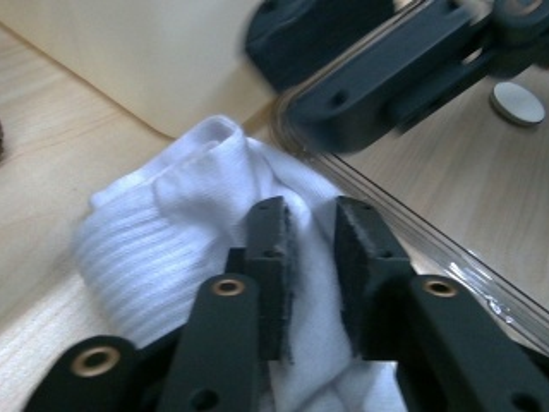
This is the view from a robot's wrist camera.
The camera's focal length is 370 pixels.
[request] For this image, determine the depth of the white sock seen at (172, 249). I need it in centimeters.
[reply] Approximately 9.4 cm
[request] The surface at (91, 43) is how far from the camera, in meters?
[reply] Approximately 0.138 m
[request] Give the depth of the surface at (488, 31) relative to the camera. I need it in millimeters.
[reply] Approximately 71 mm
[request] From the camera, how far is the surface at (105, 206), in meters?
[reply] Approximately 0.100 m
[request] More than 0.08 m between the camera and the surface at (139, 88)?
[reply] Yes
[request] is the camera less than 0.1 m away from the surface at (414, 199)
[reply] No
